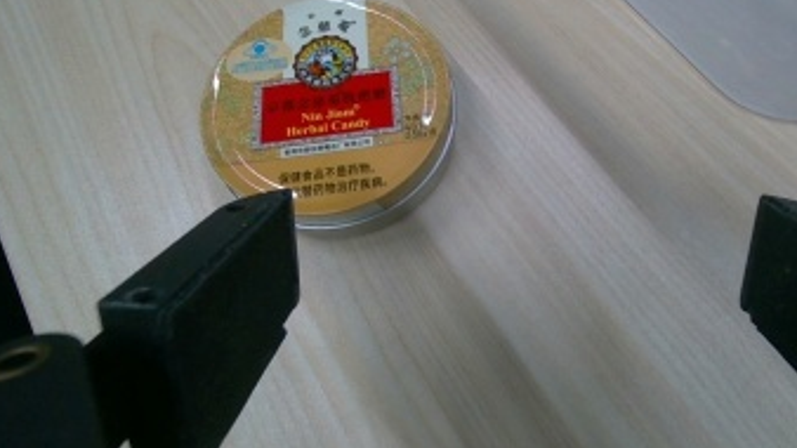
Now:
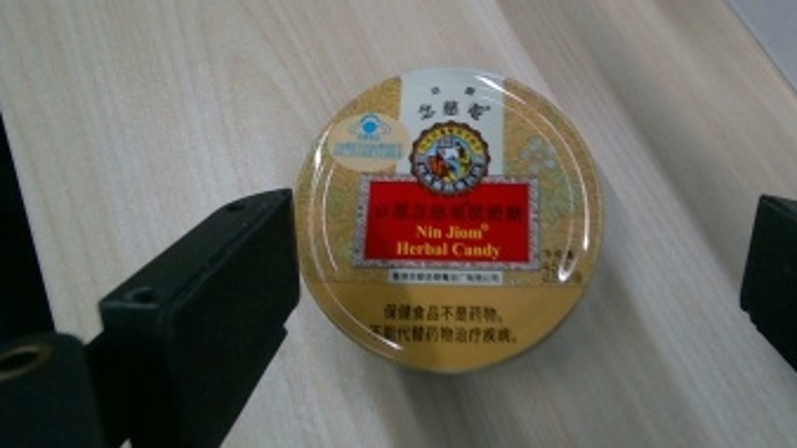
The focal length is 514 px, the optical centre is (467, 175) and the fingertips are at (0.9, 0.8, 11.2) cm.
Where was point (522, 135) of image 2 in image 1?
[382, 37]
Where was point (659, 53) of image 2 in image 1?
out of view
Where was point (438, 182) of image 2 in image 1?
[317, 80]
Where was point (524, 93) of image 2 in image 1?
[383, 7]
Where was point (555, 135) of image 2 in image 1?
[408, 33]
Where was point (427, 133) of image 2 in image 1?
[306, 46]
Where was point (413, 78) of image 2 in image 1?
[292, 9]
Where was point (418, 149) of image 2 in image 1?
[300, 59]
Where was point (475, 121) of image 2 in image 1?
[344, 33]
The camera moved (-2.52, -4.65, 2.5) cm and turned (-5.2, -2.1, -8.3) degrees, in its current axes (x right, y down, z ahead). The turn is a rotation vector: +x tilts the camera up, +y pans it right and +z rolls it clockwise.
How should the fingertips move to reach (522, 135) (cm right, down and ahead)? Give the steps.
Same point in image 1: (382, 37)
Lens distortion: small
With the camera's turn undone = (382, 37) rotated by (5.2, 2.1, 8.3) degrees = (424, -23)
Parallax in y = -23 − 135 = -158 px
Pixels from centre = -23 − 175 = -198 px
Depth = (focal length × move down − pixels from centre × move ahead) ÷ parallax = (514 × (-4.65) − (-198) × 2.5) ÷ (-158) = (-2390.1 − (-495)) ÷ (-158) = -1895.1 ÷ (-158) = 12.0 cm
Right of the camera = (x − centre x) × depth ÷ focal length = (522 − 467) × 12.0 ÷ 514 = 1.3 cm
Down from the camera = (y − centre y) × depth ÷ focal length = (135 − 175) × 12.0 ÷ 514 = -0.9 cm
Offset = (right, down, depth) − fingertips = (1.3, -0.9, 12.0) − (0.9, 0.8, 11.2) = (0.4, -1.7, 0.8) cm
Between the fingers? maybe
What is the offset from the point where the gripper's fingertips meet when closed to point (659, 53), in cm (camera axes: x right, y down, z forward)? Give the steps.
Same point in image 1: out of view, so can't triangulate
Depth by eye ≈ 15.1 cm
Right of the camera = (x − centre x) × depth ÷ focal length = (659 − 467) × 15.1 ÷ 514 = 5.6 cm
Down from the camera = (y − centre y) × depth ÷ focal length = (53 − 175) × 15.1 ÷ 514 = -3.6 cm
Offset = (right, down, depth) − fingertips = (5.6, -3.6, 15.1) − (0.9, 0.8, 11.2) = (4.7, -4.4, 3.9) cm
Between the fingers? no
